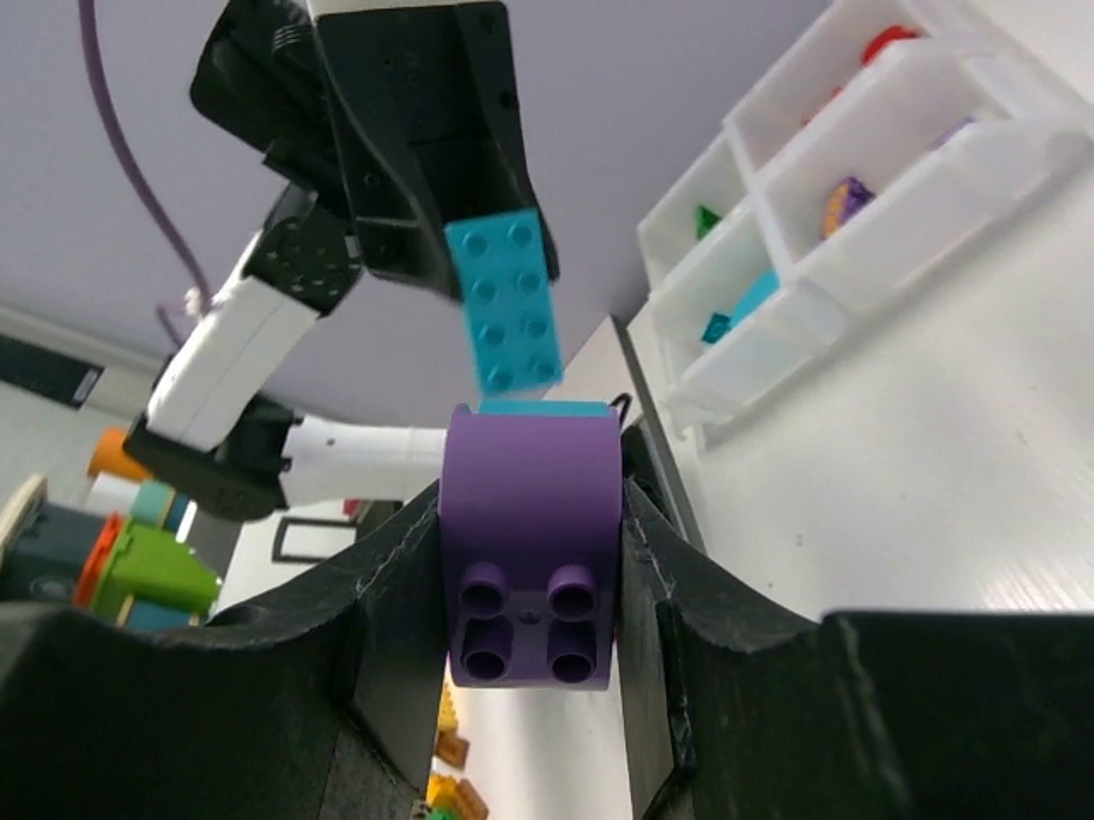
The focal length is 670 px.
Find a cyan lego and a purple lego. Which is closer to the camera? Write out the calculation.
Cyan lego: at (496, 248), depth ~ 22.9 cm
Purple lego: at (530, 482), depth ~ 11.7 cm
Compare the depths: 11.7 < 22.9
Closer: purple lego
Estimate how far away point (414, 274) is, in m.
0.267
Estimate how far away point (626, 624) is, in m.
0.097
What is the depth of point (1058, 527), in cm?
34.7
